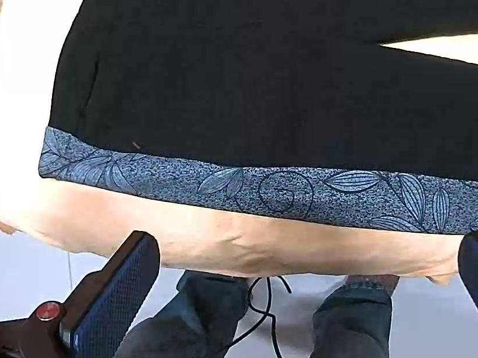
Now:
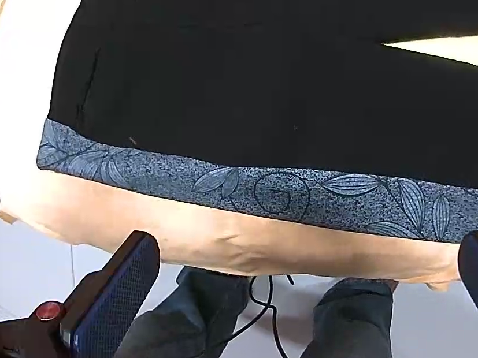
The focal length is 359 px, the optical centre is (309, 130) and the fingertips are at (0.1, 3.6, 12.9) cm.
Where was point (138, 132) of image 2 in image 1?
[141, 136]
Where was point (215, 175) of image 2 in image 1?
[220, 176]
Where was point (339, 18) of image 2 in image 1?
[335, 20]
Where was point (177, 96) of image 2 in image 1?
[179, 100]
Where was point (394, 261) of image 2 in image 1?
[395, 255]
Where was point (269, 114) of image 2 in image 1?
[271, 114]
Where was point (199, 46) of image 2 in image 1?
[199, 51]
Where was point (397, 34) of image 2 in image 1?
[393, 34]
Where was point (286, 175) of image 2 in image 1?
[289, 173]
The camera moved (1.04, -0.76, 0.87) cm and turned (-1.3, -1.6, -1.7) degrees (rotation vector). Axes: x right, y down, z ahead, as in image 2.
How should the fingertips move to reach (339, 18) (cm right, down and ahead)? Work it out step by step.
Same point in image 1: (335, 20)
Lens distortion: small
Without the rotation = (335, 20) rotated by (1.3, 1.6, 1.7) degrees = (349, 12)
Parallax in x = 349 - 339 = 10 px
Pixels from centre = 349 - 309 = 40 px
Depth = (focal length × move right - pixels from centre × move ahead) / parallax = (359 × 1.04 - 40 × 0.87) / 10 = (373.36 - 34.8) / 10 = 338.56 / 10 = 33.9 cm
Right of the camera ≈ 2.9 cm
Down from the camera ≈ -11.0 cm
Offset = (right, down, depth) - fingertips = (2.9, -11.0, 33.9) - (0.1, 3.6, 12.9) = (2.8, -14.6, 21.0) cm
Between the fingers? no
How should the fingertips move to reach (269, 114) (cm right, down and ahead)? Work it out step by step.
Same point in image 1: (271, 114)
Lens distortion: small
Without the rotation = (271, 114) rotated by (1.3, 1.6, 1.7) degrees = (282, 105)
Parallax in x = 282 - 269 = 13 px
Pixels from centre = 282 - 309 = -27 px
Depth = (focal length × move right - pixels from centre × move ahead) / parallax = (359 × 1.04 - (-27) × 0.87) / 13 = (373.36 - (-23.49)) / 13 = 396.85 / 13 = 30.5 cm
Right of the camera = (x - centre x) × depth / focal length = (269 - 309) × 30.5 / 359 = -3.4 cm
Down from the camera = (y - centre y) × depth / focal length = (114 - 130) × 30.5 / 359 = -1.4 cm
Offset = (right, down, depth) - fingertips = (-3.4, -1.4, 30.5) - (0.1, 3.6, 12.9) = (-3.5, -5.0, 17.6) cm
Between the fingers? no
